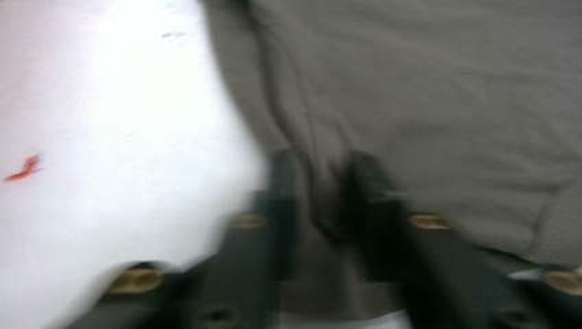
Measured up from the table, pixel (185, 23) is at 0.0cm.
